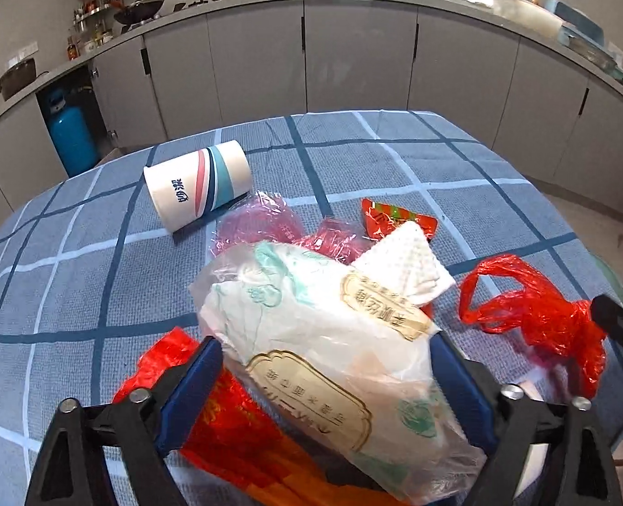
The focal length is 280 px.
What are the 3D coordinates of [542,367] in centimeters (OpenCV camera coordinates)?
(16.4, 8.1, 13.8)

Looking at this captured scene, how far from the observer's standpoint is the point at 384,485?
0.276ft

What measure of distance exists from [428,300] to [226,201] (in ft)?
0.617

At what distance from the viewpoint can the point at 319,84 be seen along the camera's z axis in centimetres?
102.3

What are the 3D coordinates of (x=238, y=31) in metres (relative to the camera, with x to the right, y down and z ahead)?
(-0.313, -0.922, 0.876)

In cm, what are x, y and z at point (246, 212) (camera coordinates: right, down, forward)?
(-5.0, -3.1, 21.1)

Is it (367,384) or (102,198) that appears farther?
(102,198)

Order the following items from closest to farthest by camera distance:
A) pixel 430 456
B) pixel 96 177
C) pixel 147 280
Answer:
pixel 430 456 → pixel 147 280 → pixel 96 177

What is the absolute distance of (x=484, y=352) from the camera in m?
0.156

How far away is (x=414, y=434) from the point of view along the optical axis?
0.082 m

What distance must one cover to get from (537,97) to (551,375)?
1252mm

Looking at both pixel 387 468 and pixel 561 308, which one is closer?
pixel 387 468

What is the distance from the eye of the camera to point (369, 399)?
8.8cm

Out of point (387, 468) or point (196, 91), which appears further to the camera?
point (196, 91)

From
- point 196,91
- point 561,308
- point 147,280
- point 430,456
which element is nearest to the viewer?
point 430,456

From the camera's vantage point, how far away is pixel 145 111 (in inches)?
48.11

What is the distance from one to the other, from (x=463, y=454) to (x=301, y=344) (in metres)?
0.079

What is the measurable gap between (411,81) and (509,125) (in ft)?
1.571

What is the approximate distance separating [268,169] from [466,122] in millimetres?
1089

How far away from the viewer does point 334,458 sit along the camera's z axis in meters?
0.122

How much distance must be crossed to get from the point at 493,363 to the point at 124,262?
1.029 feet

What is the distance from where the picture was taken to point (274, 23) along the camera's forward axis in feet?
2.753

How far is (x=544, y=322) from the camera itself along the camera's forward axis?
12.9 cm
